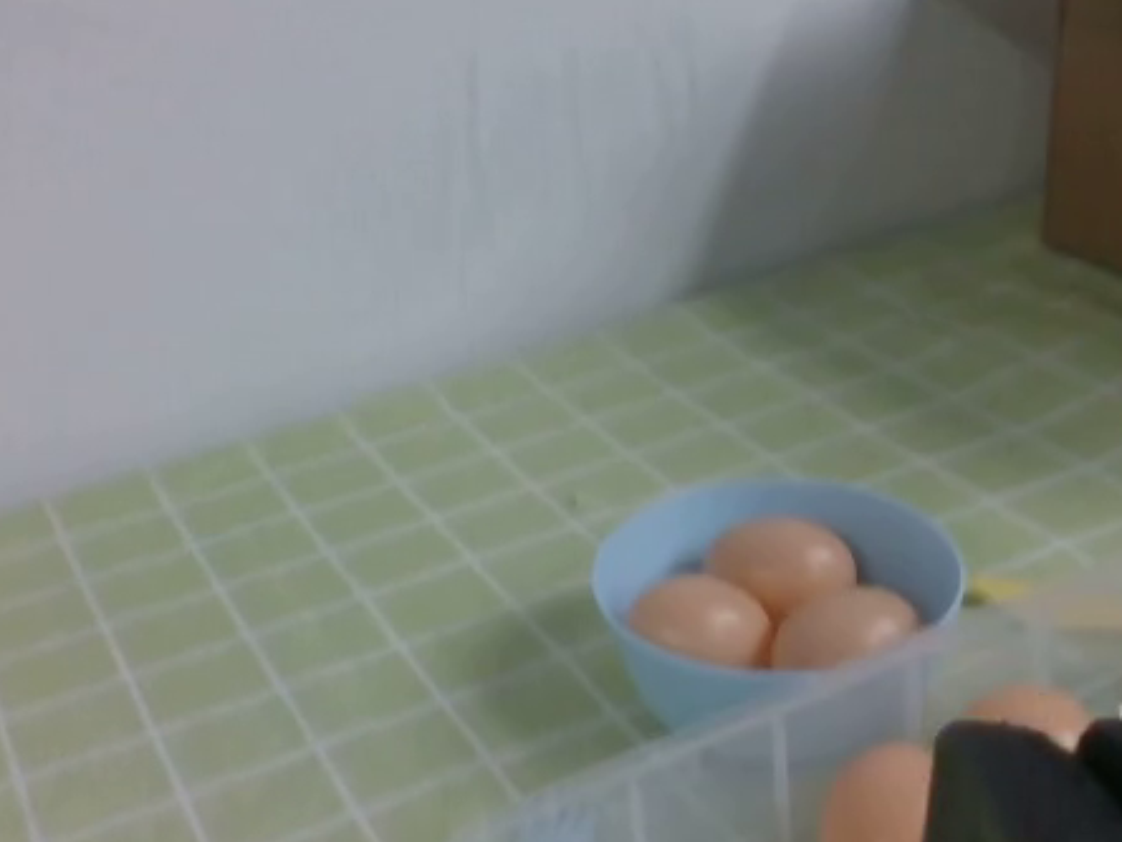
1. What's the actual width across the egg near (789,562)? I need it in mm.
42
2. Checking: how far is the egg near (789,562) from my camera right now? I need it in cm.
53.6
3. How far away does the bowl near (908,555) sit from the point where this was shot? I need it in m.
0.541
